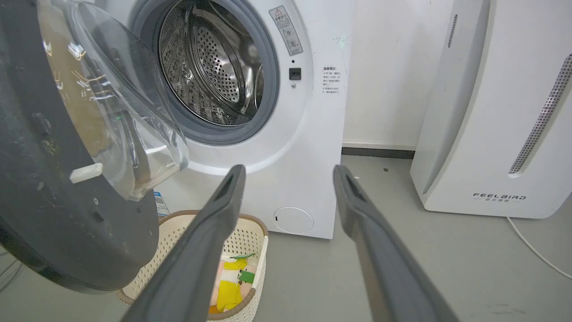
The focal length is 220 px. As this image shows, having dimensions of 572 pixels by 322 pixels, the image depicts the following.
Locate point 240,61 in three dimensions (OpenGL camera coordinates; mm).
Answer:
(-160, 355, -795)

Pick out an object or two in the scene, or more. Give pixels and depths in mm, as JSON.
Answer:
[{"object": "door", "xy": [49, 201], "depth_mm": 143}]

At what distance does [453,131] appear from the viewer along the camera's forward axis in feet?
1.91

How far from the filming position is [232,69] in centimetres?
81.6

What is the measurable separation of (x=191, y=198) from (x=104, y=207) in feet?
1.56

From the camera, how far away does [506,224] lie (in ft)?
2.13

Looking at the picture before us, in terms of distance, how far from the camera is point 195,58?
782 mm

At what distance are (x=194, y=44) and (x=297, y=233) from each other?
714mm

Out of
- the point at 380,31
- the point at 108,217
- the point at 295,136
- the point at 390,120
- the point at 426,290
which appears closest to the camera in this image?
the point at 426,290

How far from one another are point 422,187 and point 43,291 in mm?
1173

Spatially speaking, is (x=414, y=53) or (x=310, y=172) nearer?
(x=310, y=172)

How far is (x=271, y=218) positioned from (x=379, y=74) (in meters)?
0.66

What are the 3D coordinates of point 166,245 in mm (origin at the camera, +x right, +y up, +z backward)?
(-306, -225, -564)

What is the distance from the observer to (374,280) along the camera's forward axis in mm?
64

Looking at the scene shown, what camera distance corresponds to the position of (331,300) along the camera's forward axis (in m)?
0.52

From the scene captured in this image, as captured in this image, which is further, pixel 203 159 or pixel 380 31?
pixel 380 31

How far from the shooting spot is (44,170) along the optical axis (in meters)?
0.14

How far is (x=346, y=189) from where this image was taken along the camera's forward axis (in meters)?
0.09
